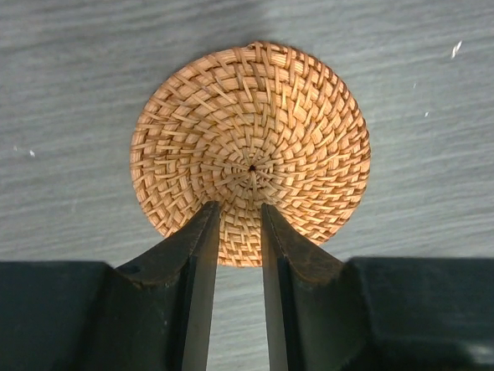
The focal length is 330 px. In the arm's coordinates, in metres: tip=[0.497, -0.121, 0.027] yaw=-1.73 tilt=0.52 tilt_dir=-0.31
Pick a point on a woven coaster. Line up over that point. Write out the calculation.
Woven coaster: at (254, 124)
Spot straight below the gripper: (238, 208)
Offset right in the image ≈ 0.006 m
Offset up in the image ≈ 0.039 m
Image right, in the arm's axes = (cos(yaw), sin(yaw)) = (cos(-1.73), sin(-1.73)) = (-0.159, -0.987)
Image up, in the arm's axes = (-sin(yaw), cos(yaw)) = (0.987, -0.159)
Move = offset right · image right + offset up · image up = 0.006 · (-0.159, -0.987) + 0.039 · (0.987, -0.159) = (0.038, -0.012) m
Target = tip + move = (0.497, -0.121) + (0.038, -0.012) = (0.535, -0.133) m
Length of the move = √(0.038² + (-0.012)²) = 0.040 m
Lined up already (within 0.02 m)? 0.040 ≥ 0.02, so no
